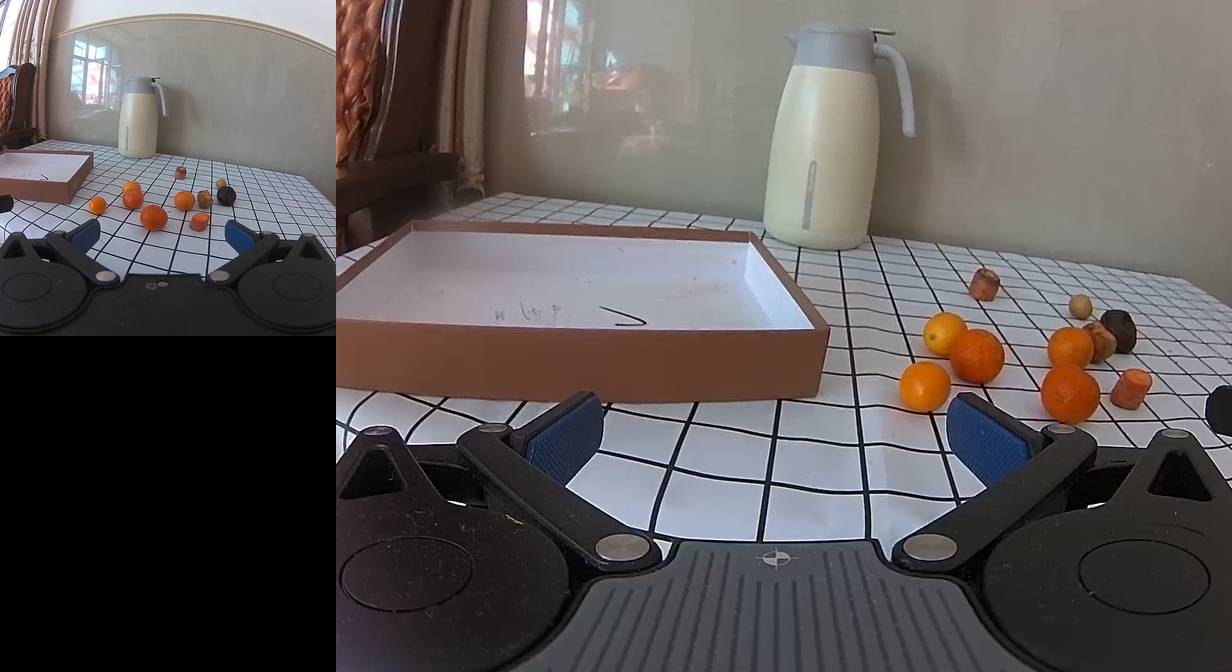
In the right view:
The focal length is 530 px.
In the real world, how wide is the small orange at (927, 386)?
3.2 centimeters
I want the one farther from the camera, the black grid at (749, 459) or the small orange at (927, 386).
The small orange
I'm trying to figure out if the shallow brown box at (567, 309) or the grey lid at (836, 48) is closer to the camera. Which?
The shallow brown box
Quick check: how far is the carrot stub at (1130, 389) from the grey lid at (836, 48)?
46.2 centimeters
